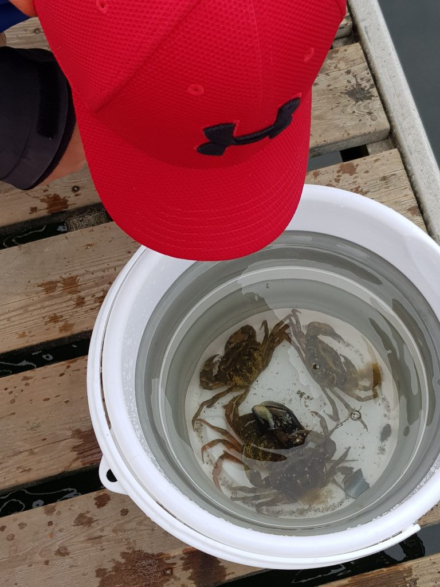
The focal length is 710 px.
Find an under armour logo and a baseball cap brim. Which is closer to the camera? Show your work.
Under armour logo: at (227, 129), depth ≈ 49.1 cm
Baseball cap brim: at (198, 192), depth ≈ 54.4 cm
Comparison: 49.1 < 54.4
Answer: under armour logo
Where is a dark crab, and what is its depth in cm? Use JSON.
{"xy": [295, 470], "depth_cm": 74.9}
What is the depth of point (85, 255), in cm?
74.0
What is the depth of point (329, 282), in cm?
75.4
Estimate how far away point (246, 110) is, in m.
0.482
